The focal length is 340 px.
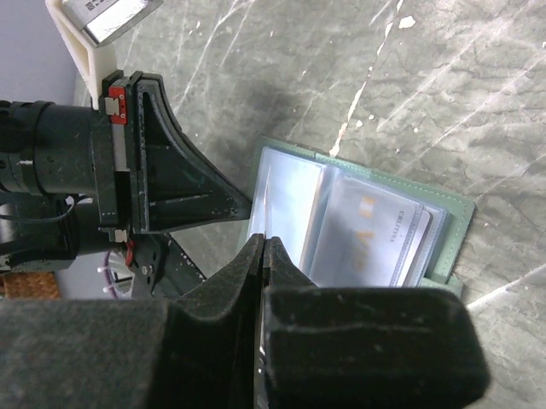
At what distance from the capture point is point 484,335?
0.168 metres

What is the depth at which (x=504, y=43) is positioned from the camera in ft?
0.511

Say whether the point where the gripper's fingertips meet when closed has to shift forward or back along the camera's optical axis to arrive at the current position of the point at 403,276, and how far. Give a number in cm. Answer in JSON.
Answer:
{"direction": "forward", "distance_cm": 3.0}

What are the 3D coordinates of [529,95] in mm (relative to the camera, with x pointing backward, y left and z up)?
(-151, -114, 49)

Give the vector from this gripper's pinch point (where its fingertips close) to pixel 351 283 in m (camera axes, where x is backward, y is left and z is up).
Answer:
(-0.054, -0.047, -0.032)

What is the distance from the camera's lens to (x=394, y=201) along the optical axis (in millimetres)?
183

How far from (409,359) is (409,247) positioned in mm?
158

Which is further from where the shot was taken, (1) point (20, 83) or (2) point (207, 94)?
(1) point (20, 83)

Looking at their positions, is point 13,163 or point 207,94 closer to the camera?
point 13,163

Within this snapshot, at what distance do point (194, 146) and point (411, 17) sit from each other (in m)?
0.162

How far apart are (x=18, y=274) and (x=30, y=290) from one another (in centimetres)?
4.2

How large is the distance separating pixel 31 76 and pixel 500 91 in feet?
2.068

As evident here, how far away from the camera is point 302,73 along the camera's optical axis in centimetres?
23.5

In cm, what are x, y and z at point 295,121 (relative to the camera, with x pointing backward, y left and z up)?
(-24.2, -1.2, 5.8)

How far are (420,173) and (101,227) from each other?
0.192 m

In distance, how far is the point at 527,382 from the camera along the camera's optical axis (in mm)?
158

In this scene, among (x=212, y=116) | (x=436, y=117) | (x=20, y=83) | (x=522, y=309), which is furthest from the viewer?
(x=20, y=83)

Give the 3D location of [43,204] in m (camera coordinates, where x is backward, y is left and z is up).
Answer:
(-0.334, 0.237, -0.002)

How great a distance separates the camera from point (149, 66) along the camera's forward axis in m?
0.378

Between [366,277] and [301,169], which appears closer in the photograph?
[366,277]

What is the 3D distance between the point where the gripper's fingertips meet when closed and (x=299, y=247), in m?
0.086

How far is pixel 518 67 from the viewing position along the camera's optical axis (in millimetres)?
153

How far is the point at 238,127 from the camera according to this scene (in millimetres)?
283

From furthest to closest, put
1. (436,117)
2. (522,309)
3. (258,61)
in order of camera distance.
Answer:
(258,61)
(436,117)
(522,309)

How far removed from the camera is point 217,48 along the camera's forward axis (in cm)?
29.6

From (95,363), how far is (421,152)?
7.31 inches

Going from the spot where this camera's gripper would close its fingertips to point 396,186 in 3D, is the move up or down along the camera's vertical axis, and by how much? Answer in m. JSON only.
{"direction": "up", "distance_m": 0.026}
